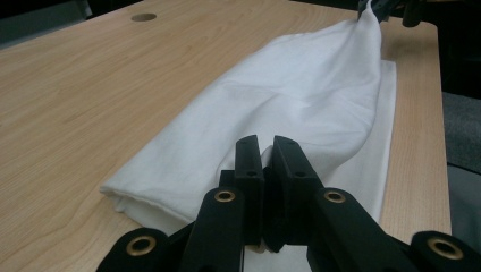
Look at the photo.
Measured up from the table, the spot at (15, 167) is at 0 mm.
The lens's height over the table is 168 mm.
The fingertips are 84 mm off the table.
